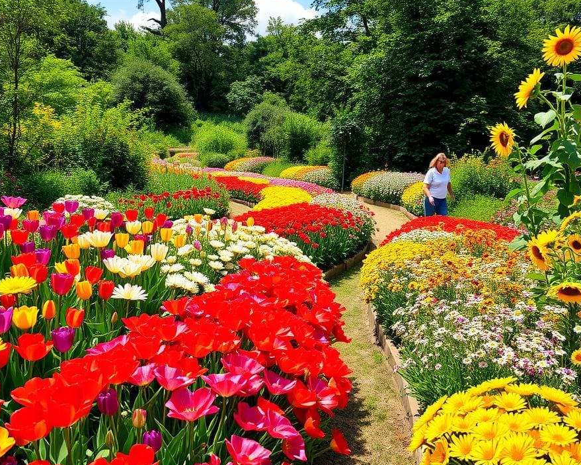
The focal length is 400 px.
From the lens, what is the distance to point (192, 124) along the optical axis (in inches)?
1370

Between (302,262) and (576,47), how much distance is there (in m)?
2.72

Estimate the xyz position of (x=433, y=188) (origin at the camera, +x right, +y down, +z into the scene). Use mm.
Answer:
(2741, -840, 7724)

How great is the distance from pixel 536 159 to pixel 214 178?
38.4 feet

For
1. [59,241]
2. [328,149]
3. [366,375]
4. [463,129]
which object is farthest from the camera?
[328,149]

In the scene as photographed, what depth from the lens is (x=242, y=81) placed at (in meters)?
44.7

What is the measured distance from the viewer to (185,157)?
25050mm

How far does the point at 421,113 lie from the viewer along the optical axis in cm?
1787

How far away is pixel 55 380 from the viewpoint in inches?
50.1

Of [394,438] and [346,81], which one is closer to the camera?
[394,438]

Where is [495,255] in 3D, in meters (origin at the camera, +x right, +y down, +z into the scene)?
(2.41, 0.27, 4.74)

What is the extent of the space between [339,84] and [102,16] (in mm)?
31464

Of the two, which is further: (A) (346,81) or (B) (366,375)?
(A) (346,81)

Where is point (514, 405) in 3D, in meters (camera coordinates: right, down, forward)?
(0.82, 0.63, 1.49)

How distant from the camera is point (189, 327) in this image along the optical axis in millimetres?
1909

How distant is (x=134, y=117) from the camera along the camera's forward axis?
473 inches

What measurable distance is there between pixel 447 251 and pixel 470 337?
6.38 ft

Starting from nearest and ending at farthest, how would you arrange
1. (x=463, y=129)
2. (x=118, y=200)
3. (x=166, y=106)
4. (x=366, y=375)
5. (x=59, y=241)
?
(x=59, y=241) < (x=366, y=375) < (x=118, y=200) < (x=463, y=129) < (x=166, y=106)

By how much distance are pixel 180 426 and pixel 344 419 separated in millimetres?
1831

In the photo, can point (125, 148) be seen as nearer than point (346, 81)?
Yes

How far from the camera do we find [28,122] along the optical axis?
31.5 feet

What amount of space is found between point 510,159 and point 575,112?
44 centimetres

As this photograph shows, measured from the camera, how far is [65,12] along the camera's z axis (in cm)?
968
